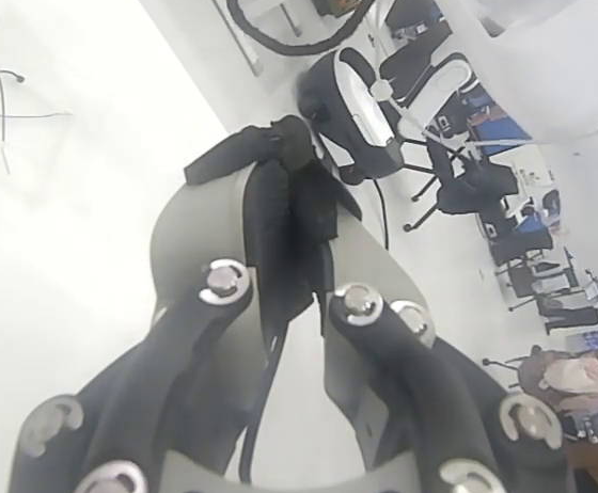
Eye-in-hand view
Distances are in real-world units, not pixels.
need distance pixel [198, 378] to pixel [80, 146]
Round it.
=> 36 centimeters
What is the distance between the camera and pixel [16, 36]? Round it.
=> 36 centimeters
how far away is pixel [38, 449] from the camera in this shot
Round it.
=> 7 centimeters
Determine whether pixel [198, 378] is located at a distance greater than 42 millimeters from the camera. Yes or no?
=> yes
